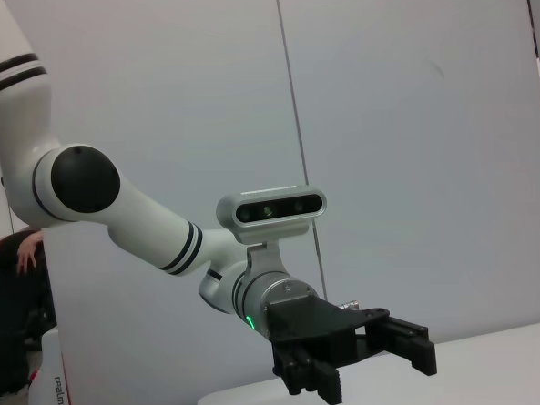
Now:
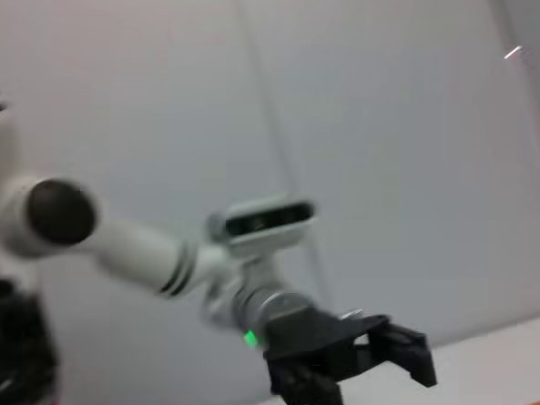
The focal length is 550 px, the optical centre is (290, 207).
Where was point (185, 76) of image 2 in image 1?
[223, 48]
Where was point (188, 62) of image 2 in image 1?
[227, 34]
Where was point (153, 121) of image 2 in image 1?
[189, 89]
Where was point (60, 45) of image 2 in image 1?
[105, 7]
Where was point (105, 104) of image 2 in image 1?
[144, 68]
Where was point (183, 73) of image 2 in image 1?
[222, 44]
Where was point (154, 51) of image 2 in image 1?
[195, 20]
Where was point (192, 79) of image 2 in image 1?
[230, 51]
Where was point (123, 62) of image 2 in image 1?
[165, 28]
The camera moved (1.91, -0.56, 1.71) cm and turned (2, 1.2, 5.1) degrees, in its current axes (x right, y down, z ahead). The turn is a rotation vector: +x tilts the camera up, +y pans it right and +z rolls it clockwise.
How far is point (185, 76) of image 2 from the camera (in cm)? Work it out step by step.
In image 1: (223, 48)
Lens distortion: small
Without the rotation = (223, 48) rotated by (-2, -1.2, -5.1) degrees = (199, 75)
Parallax in x = 199 - 185 = 14 px
Pixels from centre = 199 - 290 = -91 px
Depth = (focal length * move right - pixels from centre * move ahead) / parallax = (550 * 1.91 - (-91) * 1.71) / 14 = (1050.5 - (-155.61)) / 14 = 1206.11 / 14 = 86.2 cm
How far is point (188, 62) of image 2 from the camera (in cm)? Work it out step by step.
In image 1: (227, 34)
Lens distortion: small
Without the rotation = (227, 34) rotated by (-2, -1.2, -5.1) degrees = (202, 61)
Parallax in x = 202 - 188 = 14 px
Pixels from centre = 202 - 290 = -88 px
Depth = (focal length * move right - pixels from centre * move ahead) / parallax = (550 * 1.91 - (-88) * 1.71) / 14 = (1050.5 - (-150.48)) / 14 = 1200.98 / 14 = 85.8 cm
